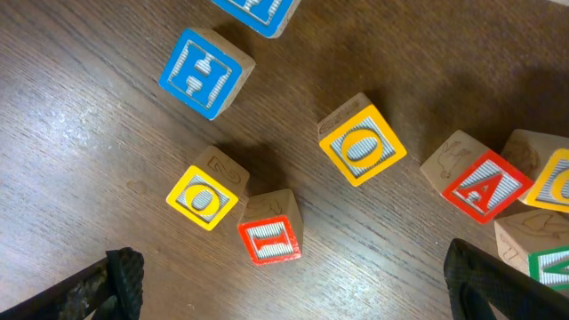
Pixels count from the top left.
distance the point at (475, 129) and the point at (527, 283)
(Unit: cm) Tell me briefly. roughly 11.1 centimetres
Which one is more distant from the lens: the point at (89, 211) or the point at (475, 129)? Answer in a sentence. It's the point at (89, 211).
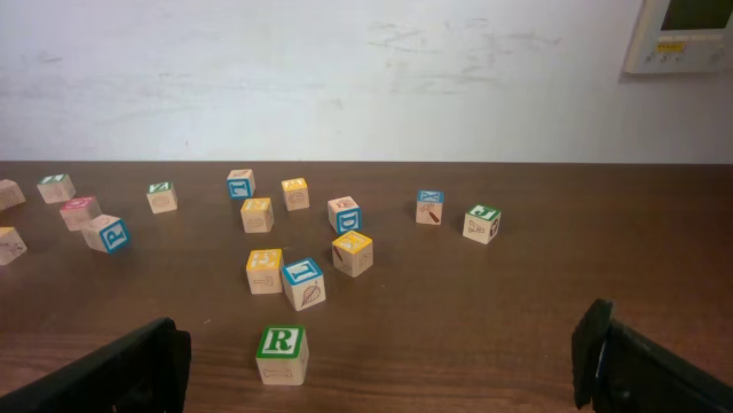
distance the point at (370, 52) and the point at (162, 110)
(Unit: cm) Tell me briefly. roughly 35.6 centimetres
